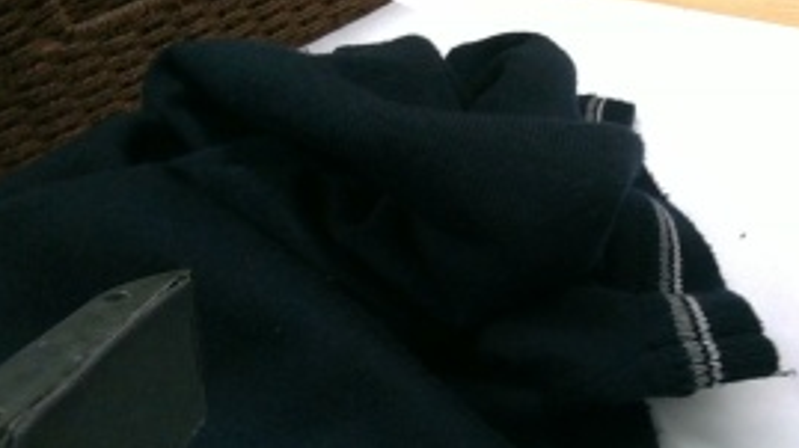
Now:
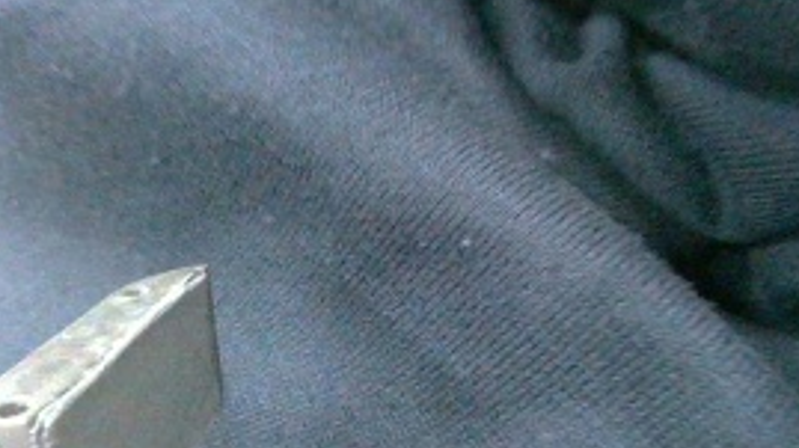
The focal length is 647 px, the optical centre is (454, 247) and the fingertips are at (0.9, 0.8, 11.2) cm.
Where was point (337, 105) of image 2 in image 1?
[207, 255]
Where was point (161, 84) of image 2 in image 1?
[103, 247]
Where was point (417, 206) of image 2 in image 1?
[251, 310]
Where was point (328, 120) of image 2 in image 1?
[201, 263]
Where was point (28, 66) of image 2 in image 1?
[19, 240]
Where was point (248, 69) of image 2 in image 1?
[156, 236]
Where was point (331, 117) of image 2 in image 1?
[202, 262]
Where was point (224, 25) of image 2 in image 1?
[144, 209]
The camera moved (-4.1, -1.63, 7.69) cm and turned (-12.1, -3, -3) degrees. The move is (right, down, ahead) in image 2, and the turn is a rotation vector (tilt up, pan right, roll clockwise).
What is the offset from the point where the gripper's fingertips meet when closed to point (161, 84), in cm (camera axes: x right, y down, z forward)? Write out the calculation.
In image 1: (103, 247)
Lens distortion: small, but the shift is too small to rely on once the turn is undone
Depth by eye ~ 14.3 cm
Right of the camera = (x - centre x) * depth / focal length = (161 - 454) * 14.3 / 647 = -6.5 cm
Down from the camera = (y - centre y) * depth / focal length = (84 - 247) * 14.3 / 647 = -3.6 cm
Offset = (right, down, depth) - fingertips = (-6.5, -3.6, 14.3) - (0.9, 0.8, 11.2) = (-7.4, -4.4, 3.1) cm
Would closing now pinch that exact spot? no
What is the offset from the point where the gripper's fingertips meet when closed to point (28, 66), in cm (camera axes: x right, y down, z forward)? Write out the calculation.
In image 1: (19, 240)
Lens distortion: small, but the shift is too small to rely on once the turn is undone
Depth by eye ~ 15.8 cm
Right of the camera = (x - centre x) * depth / focal length = (28 - 454) * 15.8 / 647 = -10.4 cm
Down from the camera = (y - centre y) * depth / focal length = (66 - 247) * 15.8 / 647 = -4.4 cm
Offset = (right, down, depth) - fingertips = (-10.4, -4.4, 15.8) - (0.9, 0.8, 11.2) = (-11.3, -5.2, 4.6) cm
Would closing now pinch that exact spot? no
